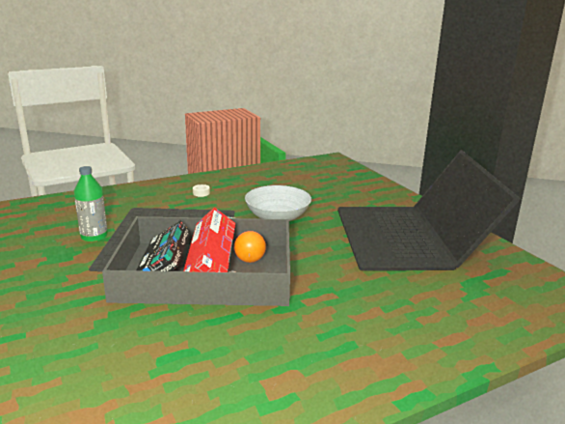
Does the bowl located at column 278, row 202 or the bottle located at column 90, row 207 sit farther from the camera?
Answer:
The bowl
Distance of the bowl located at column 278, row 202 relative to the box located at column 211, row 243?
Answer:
Around 0.4 meters
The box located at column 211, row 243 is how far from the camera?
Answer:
Around 1.1 meters
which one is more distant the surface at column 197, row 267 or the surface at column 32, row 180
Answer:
The surface at column 32, row 180
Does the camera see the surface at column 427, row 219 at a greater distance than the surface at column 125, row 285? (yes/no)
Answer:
Yes
